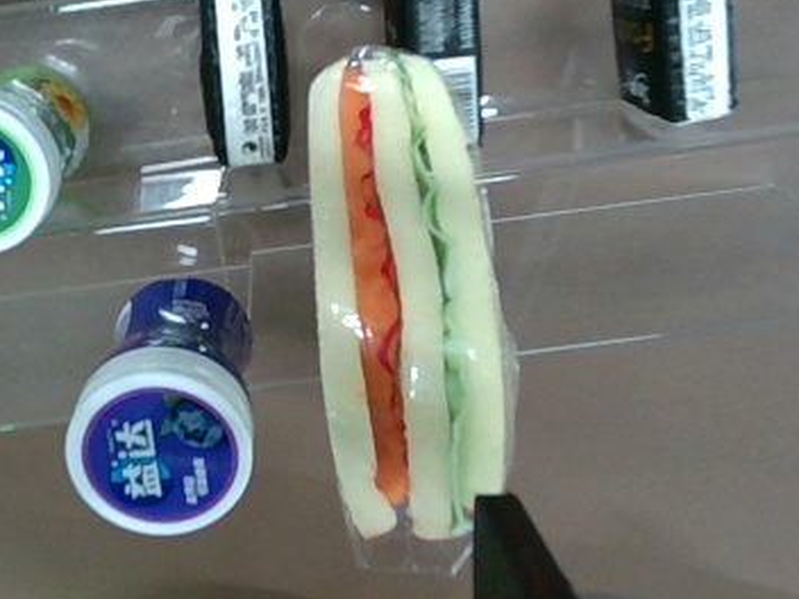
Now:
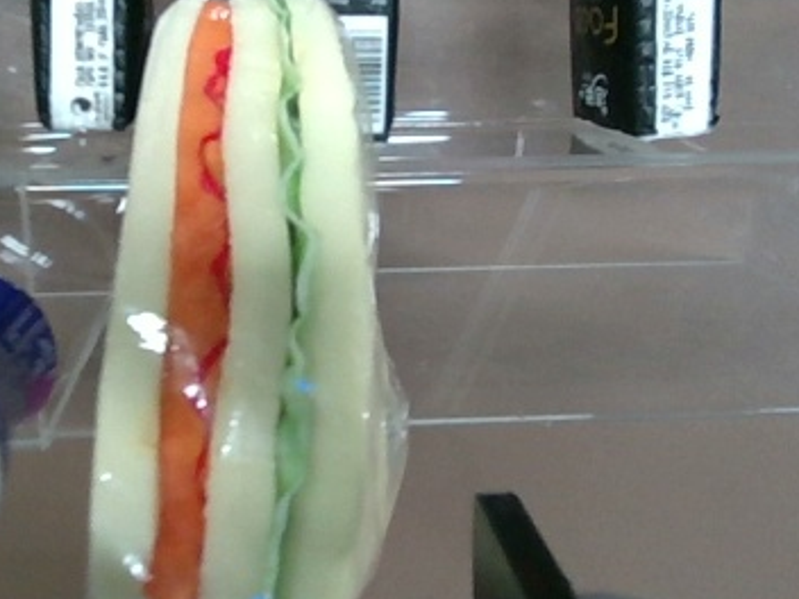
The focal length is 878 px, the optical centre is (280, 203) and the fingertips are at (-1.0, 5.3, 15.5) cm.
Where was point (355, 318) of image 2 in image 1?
[486, 297]
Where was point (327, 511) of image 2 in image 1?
[484, 426]
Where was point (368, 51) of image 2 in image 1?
[462, 83]
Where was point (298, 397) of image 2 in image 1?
[456, 355]
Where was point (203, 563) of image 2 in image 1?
[409, 466]
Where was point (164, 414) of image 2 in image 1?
[366, 374]
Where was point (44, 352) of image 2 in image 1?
[246, 332]
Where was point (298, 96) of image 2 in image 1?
[425, 141]
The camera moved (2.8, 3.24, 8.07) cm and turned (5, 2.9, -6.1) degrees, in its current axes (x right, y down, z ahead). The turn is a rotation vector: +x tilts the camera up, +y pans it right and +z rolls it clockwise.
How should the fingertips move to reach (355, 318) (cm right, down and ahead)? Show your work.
Same point in image 1: (486, 297)
Lens distortion: small
With the camera's turn undone = (486, 297) rotated by (-5, -2.9, 6.1) degrees = (427, 393)
Disparity in y = 393 - 318 = 75 px
Pixels from centre = 393 - 203 = 190 px
Depth = (focal length * move down - pixels from centre * move ahead) / disparity = (878 * 3.24 - 190 * 8.07) / 75 = (2844.72 - 1533.3) / 75 = 1311.42 / 75 = 17.5 cm
Right of the camera = (x - centre x) * depth / focal length = (355 - 280) * 17.5 / 878 = 1.5 cm
Down from the camera = (y - centre y) * depth / focal length = (318 - 203) * 17.5 / 878 = 2.3 cm
From the fingertips = (right, down, depth) - fingertips = (1.5, 2.3, 17.5) - (-1.0, 5.3, 15.5) = (2.5, -3.0, 2.0) cm
Between the fingers? no
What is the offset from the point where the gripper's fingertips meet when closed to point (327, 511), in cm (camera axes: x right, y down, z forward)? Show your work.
Same point in image 1: (484, 426)
Lens distortion: small
With the camera's turn undone = (484, 426) rotated by (-5, -2.9, 6.1) degrees = (413, 526)
Disparity in x = 413 - 327 = 86 px
Pixels from centre = 413 - 280 = 133 px
Depth = (focal length * move right - pixels from centre * move ahead) / disparity = (878 * 2.8 - 133 * 8.07) / 86 = (2458.4 - 1073.31) / 86 = 1385.09 / 86 = 16.1 cm
Right of the camera = (x - centre x) * depth / focal length = (327 - 280) * 16.1 / 878 = 0.9 cm
Down from the camera = (y - centre y) * depth / focal length = (511 - 203) * 16.1 / 878 = 5.6 cm
From the fingertips = (right, down, depth) - fingertips = (0.9, 5.6, 16.1) - (-1.0, 5.3, 15.5) = (1.9, 0.3, 0.6) cm
Between the fingers? maybe
